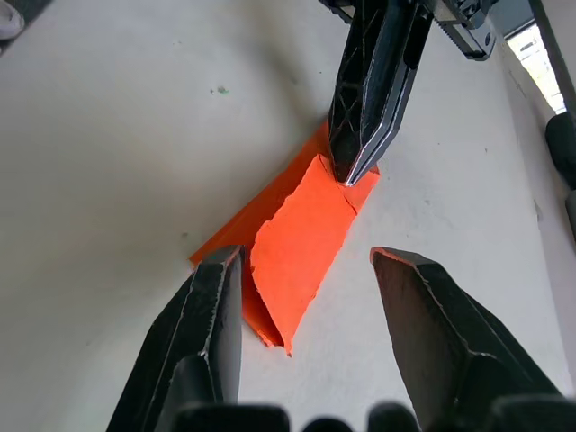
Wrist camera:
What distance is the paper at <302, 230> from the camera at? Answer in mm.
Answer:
136 mm
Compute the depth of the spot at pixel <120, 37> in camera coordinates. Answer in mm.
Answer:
119 mm
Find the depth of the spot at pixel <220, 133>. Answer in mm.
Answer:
133 mm
